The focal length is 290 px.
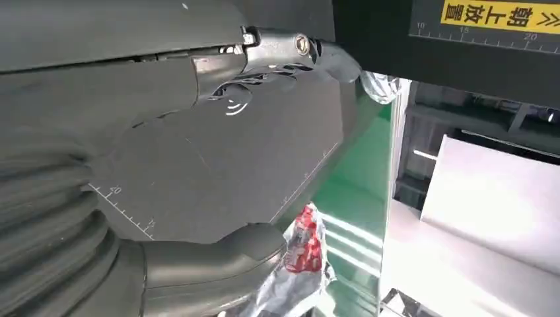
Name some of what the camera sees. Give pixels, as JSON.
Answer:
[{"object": "parcel", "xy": [300, 258]}]

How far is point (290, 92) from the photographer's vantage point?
32.8cm
